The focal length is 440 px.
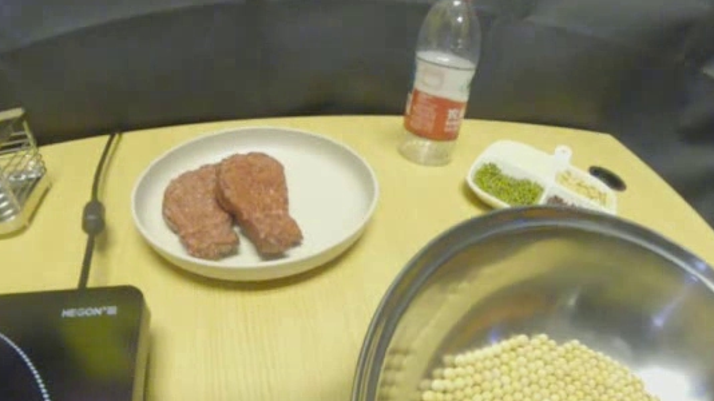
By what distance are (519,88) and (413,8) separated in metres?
0.213

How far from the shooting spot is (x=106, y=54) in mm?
430

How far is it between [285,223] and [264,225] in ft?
0.061

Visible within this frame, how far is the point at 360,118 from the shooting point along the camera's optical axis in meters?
0.572

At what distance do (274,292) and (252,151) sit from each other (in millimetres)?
179

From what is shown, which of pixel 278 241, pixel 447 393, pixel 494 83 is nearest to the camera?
pixel 447 393

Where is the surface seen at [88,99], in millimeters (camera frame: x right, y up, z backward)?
(-330, 164, -458)

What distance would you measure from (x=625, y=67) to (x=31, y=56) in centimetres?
87.6

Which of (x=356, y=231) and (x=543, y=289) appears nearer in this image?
(x=543, y=289)

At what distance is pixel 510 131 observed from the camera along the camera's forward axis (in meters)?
0.595

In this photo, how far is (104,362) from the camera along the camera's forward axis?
0.184 meters

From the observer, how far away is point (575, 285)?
242 millimetres

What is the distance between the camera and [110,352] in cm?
19.0

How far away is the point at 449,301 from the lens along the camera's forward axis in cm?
20.8

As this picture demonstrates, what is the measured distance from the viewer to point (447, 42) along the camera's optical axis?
15.87 inches

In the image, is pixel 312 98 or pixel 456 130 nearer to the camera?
pixel 456 130

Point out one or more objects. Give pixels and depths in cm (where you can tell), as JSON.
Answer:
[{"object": "steel pot", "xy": [580, 285], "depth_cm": 24.2}, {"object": "water bottle", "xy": [441, 72]}]

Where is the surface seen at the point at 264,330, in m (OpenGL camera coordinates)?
(-0.064, -0.102, -0.277)
